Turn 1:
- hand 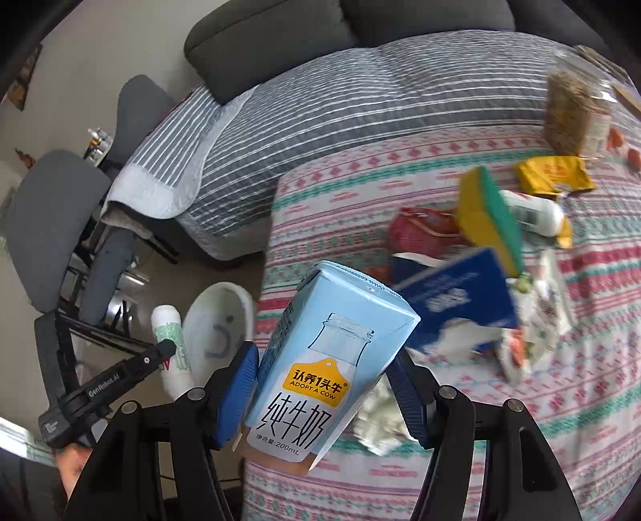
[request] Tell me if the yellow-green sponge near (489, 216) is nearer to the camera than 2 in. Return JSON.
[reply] {"value": false}
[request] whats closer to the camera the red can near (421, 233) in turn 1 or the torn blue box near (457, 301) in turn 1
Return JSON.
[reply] {"value": "torn blue box"}
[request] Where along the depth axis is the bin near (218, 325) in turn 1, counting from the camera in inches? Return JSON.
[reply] {"value_in": 17}
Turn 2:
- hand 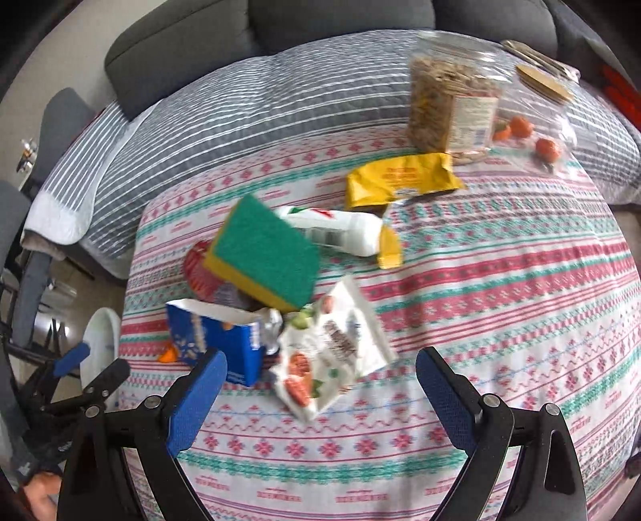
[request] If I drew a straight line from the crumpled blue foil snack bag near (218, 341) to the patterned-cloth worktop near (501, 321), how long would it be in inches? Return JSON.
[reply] {"value_in": 9}
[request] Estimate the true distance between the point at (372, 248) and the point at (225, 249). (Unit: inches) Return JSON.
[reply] {"value_in": 4}
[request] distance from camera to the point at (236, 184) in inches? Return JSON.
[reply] {"value_in": 11}
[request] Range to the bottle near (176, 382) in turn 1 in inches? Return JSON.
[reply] {"value_in": 8}
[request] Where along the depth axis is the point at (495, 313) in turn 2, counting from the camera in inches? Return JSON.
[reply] {"value_in": 7}
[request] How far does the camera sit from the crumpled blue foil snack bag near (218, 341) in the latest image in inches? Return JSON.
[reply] {"value_in": 7}
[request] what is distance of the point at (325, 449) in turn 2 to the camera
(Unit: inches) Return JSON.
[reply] {"value_in": 6}
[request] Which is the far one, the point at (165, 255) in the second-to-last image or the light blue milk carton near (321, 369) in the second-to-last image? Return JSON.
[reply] {"value": "point at (165, 255) in the second-to-last image"}
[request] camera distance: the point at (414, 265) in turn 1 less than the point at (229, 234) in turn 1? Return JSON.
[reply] {"value": true}
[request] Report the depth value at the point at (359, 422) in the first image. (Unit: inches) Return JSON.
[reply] {"value_in": 7}
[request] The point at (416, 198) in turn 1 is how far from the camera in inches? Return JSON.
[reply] {"value_in": 10}
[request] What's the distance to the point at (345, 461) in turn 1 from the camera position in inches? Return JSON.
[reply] {"value_in": 7}
